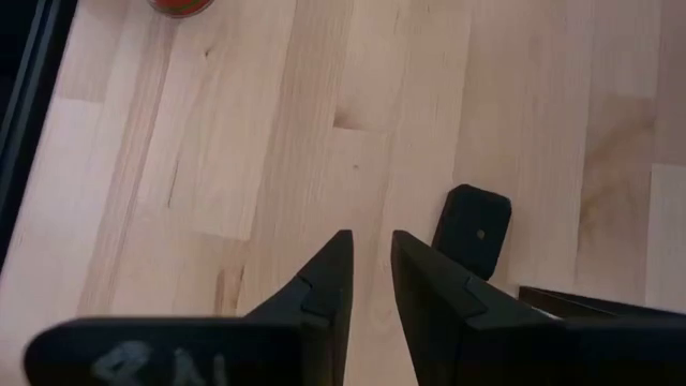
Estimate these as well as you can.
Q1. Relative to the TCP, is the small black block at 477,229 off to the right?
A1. Yes

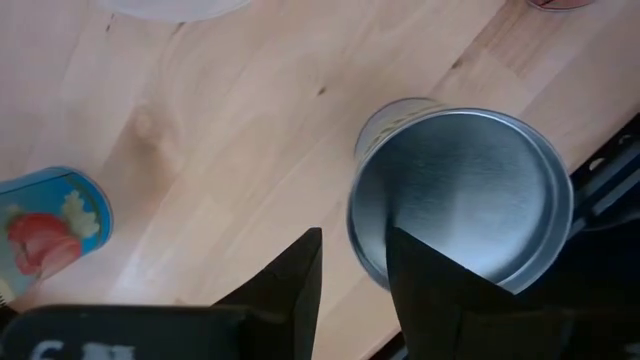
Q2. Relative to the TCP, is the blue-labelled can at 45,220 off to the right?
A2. No

